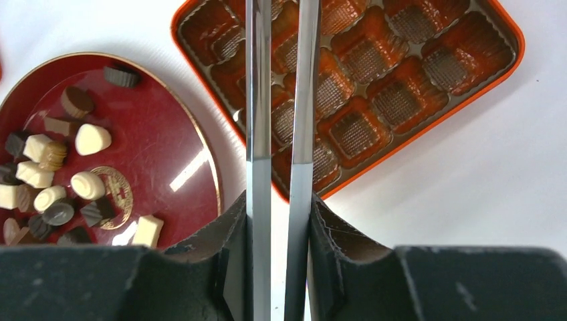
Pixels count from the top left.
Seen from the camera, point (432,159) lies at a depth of 23.9 cm.
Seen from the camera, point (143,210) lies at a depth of 30.8 cm.
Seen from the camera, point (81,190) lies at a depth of 31.0 cm.
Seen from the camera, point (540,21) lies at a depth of 21.5 cm.
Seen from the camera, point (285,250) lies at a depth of 27.6 cm.
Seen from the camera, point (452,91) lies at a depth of 22.4 cm.
